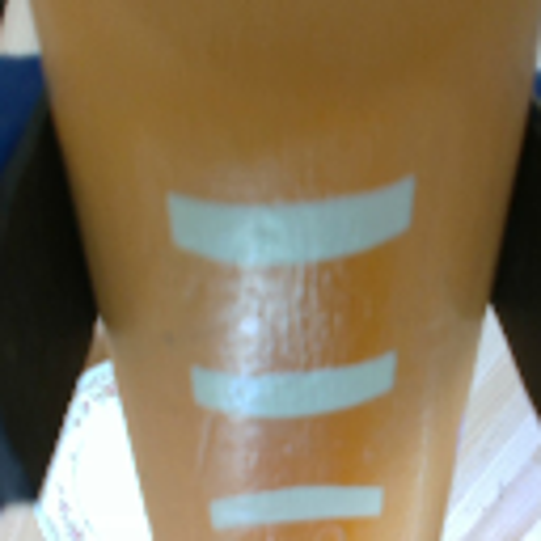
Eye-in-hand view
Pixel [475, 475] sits 42.9cm from the camera.
